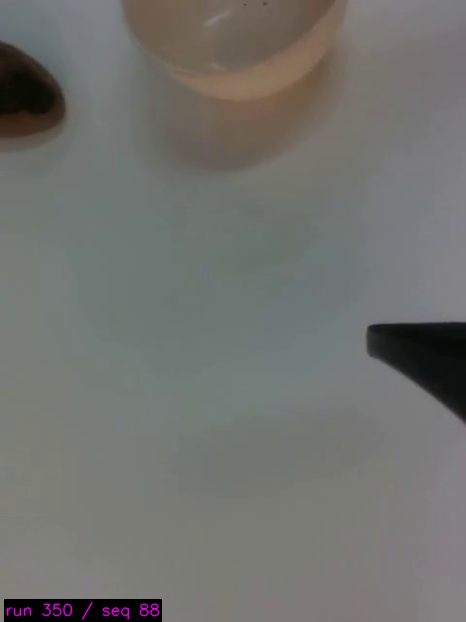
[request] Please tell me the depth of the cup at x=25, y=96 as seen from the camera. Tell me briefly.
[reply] Maybe 43.6 centimeters.
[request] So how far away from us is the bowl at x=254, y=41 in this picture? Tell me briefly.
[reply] It's about 42.2 centimeters away.
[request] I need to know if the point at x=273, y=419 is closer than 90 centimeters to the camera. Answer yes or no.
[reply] yes
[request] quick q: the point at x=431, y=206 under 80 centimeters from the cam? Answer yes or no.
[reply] yes
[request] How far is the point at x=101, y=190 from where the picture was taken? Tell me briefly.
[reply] Estimated at 42.9 centimeters.
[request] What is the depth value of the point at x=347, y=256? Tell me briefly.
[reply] The depth is 36.6 centimeters.
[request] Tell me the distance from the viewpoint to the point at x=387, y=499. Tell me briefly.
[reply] I'd say 32.6 centimeters.
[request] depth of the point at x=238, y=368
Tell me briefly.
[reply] Estimated at 36.8 centimeters.
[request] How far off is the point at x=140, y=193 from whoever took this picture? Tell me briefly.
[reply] Depth: 41.9 centimeters.
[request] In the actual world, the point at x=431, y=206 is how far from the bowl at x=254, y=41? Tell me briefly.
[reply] About 17.6 centimeters.
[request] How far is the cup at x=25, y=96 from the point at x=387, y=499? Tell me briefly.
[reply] ~36.6 centimeters
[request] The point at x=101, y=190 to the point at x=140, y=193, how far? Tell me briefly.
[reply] Estimated: 3.1 centimeters.
